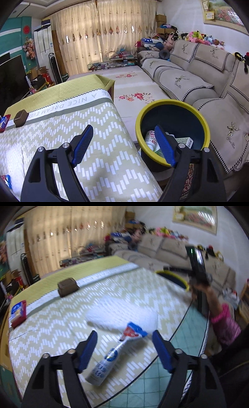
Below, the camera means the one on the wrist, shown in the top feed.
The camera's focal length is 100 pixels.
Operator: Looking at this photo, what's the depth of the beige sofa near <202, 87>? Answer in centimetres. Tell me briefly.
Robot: Around 73.1 centimetres.
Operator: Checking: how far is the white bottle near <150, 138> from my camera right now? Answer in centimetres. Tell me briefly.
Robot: 30.8 centimetres.
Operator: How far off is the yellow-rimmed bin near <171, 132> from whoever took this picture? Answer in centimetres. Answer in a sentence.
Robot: The camera is 35.5 centimetres from the yellow-rimmed bin near <171, 132>.
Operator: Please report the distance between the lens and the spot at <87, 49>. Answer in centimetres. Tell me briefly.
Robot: Approximately 225.1 centimetres.
